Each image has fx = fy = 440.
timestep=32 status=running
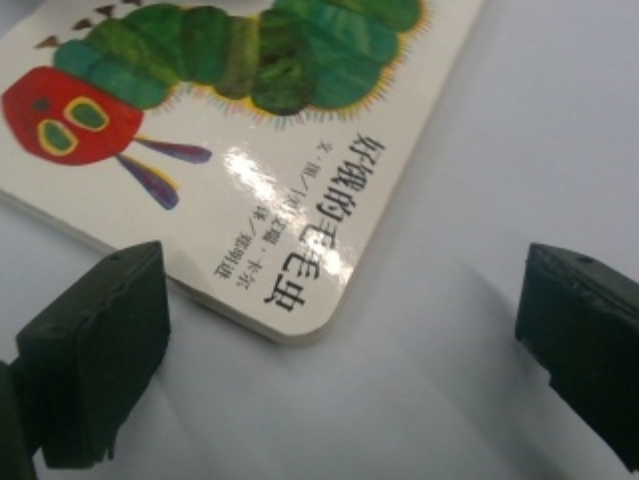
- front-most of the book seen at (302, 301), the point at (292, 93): The book seen at (302, 301)
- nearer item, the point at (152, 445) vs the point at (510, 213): The point at (152, 445)
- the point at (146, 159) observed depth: 11.2 centimetres
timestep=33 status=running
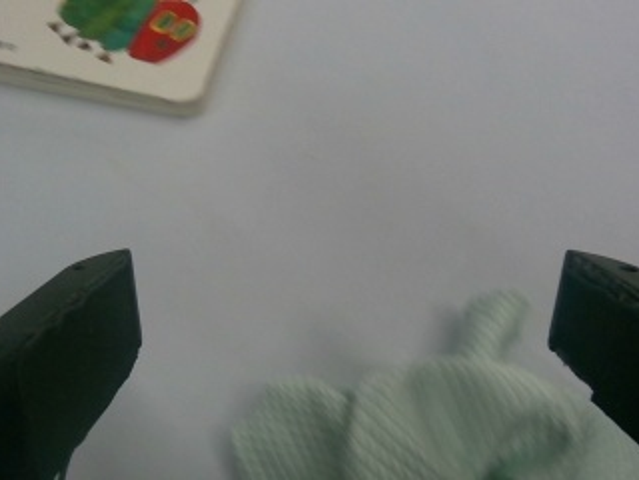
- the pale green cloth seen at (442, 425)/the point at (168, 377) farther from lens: The point at (168, 377)
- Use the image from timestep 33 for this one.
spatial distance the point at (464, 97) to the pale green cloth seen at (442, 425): 15.9 centimetres
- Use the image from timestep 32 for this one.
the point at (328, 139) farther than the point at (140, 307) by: 4.4 centimetres
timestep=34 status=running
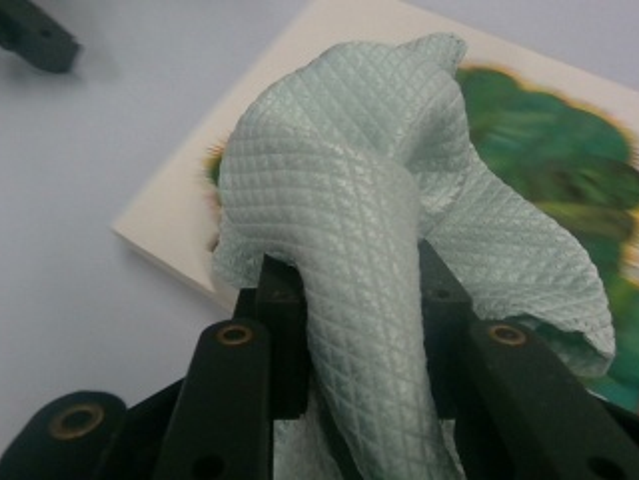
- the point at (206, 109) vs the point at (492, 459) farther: The point at (206, 109)
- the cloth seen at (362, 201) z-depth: 7.2 centimetres
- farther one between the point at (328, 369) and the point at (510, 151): The point at (510, 151)
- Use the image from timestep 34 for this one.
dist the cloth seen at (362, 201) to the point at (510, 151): 8.3 centimetres
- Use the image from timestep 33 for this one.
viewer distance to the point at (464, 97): 21.9 centimetres
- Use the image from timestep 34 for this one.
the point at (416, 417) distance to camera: 6.4 centimetres
